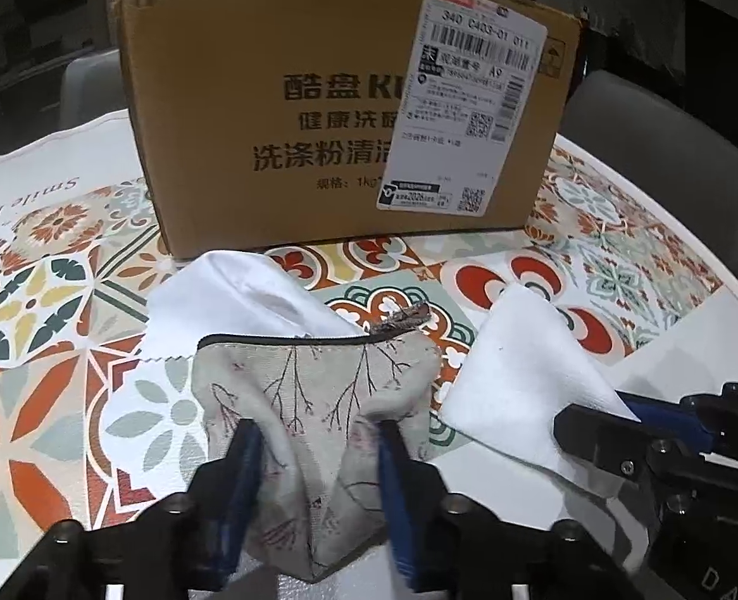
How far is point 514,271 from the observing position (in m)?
0.220

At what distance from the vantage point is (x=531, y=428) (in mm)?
133

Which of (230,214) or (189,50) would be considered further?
(230,214)

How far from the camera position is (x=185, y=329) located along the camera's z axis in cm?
15.9

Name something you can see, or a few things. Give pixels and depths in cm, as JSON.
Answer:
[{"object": "white cloth", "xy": [233, 302], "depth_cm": 15.3}, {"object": "white shipping label", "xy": [460, 104], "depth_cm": 17.6}]

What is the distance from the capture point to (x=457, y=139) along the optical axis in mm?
190

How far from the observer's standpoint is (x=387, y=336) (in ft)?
0.513

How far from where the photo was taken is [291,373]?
137 millimetres

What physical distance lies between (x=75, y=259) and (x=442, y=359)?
0.728 ft

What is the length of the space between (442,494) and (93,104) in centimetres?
66.2

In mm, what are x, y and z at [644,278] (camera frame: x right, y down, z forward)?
(213, -22, 244)

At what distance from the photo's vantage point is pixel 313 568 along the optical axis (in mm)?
97

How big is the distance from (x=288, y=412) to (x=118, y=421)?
0.070m

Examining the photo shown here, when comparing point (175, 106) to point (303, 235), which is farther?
point (303, 235)

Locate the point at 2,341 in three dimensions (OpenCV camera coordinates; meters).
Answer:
(-0.195, 0.017, 0.139)

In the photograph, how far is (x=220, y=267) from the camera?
0.533 ft

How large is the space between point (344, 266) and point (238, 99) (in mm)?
100

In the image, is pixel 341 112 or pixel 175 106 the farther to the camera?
pixel 341 112
